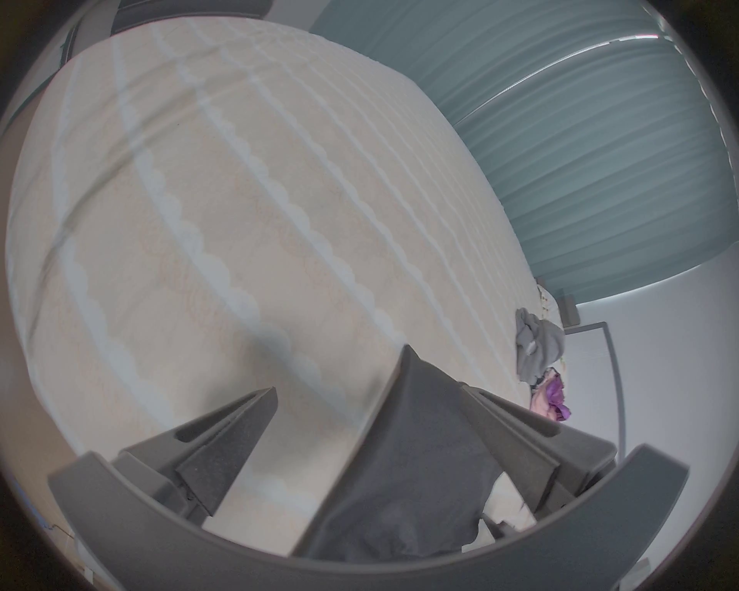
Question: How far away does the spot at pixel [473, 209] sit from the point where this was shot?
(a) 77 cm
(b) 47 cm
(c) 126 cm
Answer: (b)

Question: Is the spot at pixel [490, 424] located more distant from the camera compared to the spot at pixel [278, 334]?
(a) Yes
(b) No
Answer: (b)

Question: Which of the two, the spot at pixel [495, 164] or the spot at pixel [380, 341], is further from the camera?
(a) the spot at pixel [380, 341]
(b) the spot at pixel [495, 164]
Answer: (b)

